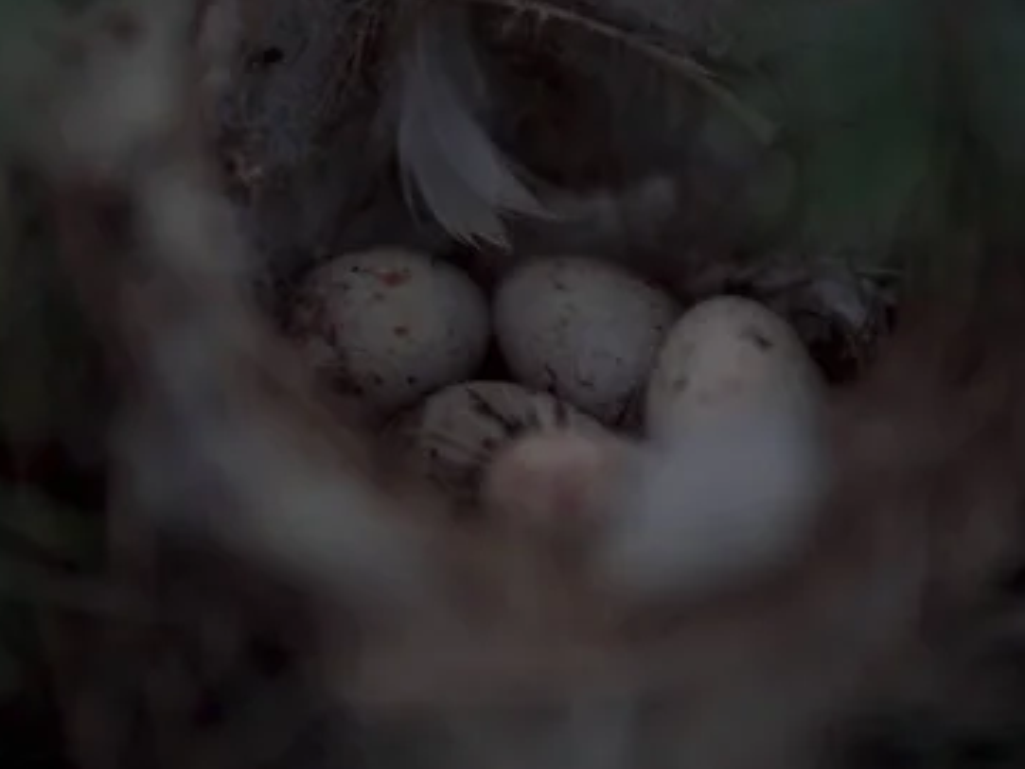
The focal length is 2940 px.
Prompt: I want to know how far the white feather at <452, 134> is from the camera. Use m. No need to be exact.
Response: roughly 0.24 metres

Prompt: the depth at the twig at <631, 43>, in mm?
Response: roughly 244 millimetres

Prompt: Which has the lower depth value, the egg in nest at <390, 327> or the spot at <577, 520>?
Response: the spot at <577, 520>

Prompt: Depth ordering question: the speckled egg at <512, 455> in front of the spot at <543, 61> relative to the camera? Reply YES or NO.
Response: YES

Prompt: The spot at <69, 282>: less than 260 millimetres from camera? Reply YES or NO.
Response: YES

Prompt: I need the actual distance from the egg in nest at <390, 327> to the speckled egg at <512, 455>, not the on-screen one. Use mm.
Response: roughly 27 millimetres

